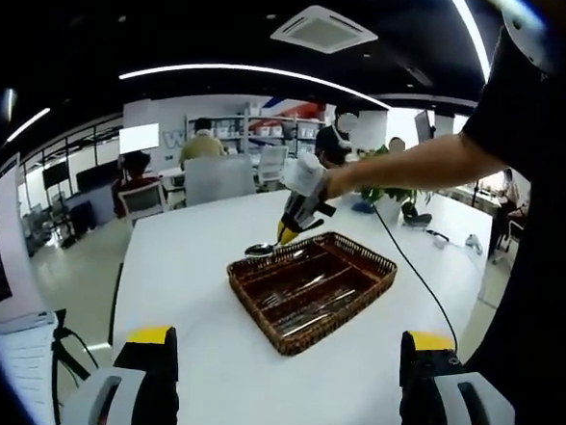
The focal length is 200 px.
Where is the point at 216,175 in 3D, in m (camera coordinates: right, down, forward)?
(-0.420, -0.235, 1.222)

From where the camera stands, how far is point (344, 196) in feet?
3.912

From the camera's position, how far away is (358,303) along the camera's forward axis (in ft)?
1.145

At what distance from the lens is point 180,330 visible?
314 mm

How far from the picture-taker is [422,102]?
12.236ft

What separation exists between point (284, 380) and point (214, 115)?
511.0cm

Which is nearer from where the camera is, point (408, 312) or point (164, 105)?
point (408, 312)

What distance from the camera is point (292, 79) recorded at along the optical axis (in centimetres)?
412.3

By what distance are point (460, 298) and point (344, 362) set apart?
38.8 centimetres

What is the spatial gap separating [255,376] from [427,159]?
447 millimetres

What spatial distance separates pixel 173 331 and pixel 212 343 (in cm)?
27.2

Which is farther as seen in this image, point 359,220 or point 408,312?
point 359,220

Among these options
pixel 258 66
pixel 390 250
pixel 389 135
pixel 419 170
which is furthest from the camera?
pixel 389 135

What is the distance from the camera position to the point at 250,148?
15.068ft

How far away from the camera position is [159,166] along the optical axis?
398.3 centimetres

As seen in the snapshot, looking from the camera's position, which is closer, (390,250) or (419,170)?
(419,170)

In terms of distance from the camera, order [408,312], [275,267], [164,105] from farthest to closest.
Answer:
[164,105] > [275,267] > [408,312]

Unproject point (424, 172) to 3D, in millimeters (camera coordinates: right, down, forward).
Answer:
(231, -71, 272)

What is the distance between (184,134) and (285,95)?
2.600m

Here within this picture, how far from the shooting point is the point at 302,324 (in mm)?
341

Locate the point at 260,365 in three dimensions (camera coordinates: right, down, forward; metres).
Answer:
(-0.040, 0.246, 0.261)

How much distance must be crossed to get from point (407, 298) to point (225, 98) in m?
5.175

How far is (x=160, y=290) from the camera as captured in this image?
408 mm
